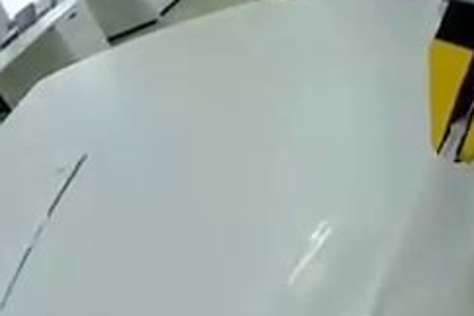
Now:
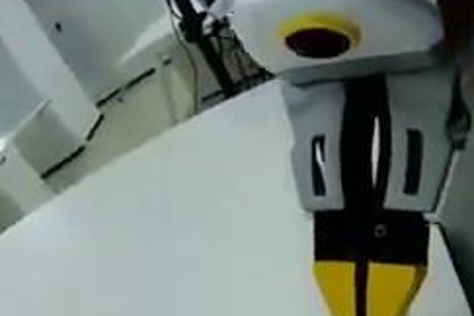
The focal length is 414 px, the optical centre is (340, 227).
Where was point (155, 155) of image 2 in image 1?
[243, 18]
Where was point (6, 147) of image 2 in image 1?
[78, 4]
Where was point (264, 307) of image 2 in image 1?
[334, 161]
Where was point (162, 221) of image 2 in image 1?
[240, 72]
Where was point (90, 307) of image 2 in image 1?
[142, 137]
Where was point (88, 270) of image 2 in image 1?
[148, 105]
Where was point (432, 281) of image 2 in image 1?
out of view
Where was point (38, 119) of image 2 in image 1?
out of view
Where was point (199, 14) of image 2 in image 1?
out of view
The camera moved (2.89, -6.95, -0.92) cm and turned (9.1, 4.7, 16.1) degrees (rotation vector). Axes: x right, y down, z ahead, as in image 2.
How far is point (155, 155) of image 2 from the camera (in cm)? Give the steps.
In image 1: (243, 18)
Lens distortion: too large to triangulate
Depth by eye ≈ 73.6 cm
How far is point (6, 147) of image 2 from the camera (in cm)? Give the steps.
In image 1: (78, 4)
Lens distortion: too large to triangulate
Depth by eye ≈ 233.6 cm
